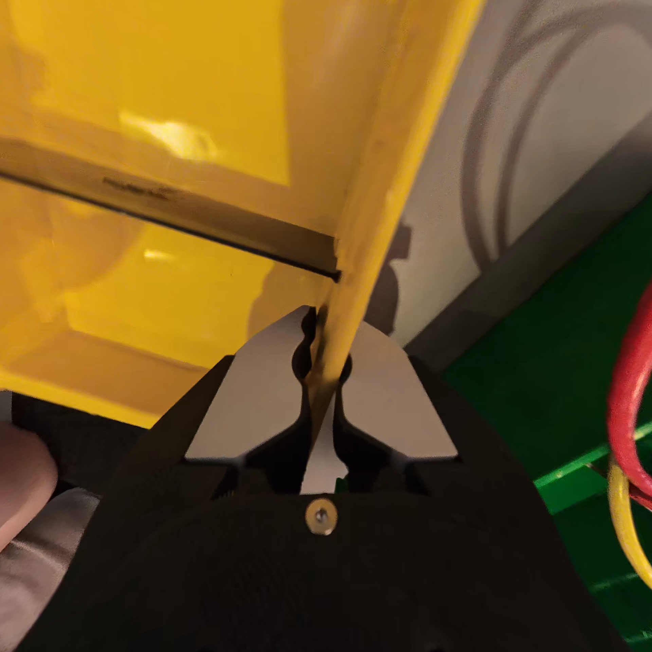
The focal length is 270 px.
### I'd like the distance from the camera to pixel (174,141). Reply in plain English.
The depth is 5.9 in.

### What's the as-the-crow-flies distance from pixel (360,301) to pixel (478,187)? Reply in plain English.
Straight line: 4.7 in.

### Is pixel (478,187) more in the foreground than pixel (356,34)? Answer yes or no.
No.

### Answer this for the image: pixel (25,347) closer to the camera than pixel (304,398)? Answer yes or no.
No.

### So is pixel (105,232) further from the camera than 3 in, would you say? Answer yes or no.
Yes.

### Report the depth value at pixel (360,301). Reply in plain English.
Roughly 3.1 in from the viewpoint.

